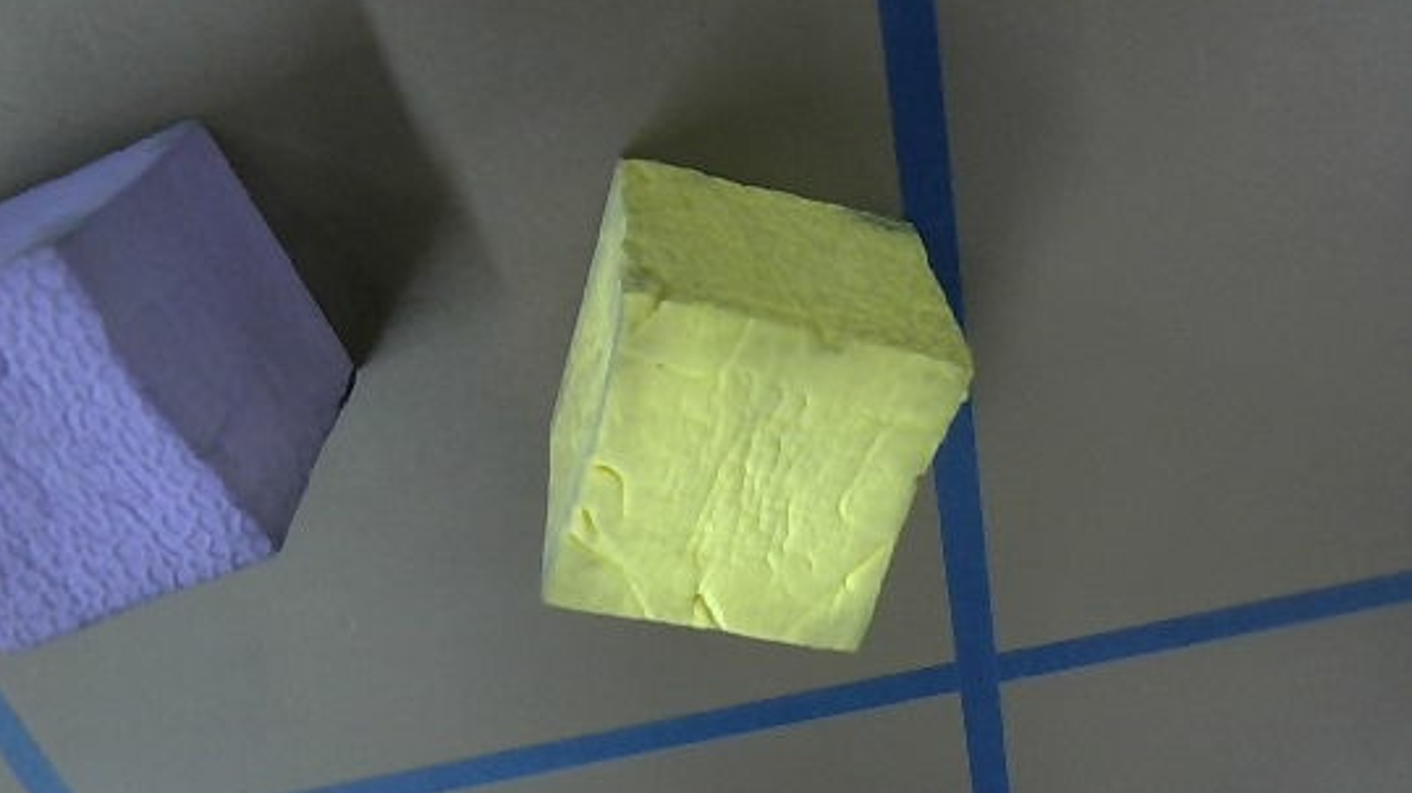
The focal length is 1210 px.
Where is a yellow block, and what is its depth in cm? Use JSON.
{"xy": [753, 404], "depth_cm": 18.9}
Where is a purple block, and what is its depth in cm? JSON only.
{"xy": [85, 391], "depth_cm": 18.0}
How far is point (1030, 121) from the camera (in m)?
0.232
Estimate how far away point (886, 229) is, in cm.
23.5
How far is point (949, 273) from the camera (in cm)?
24.7
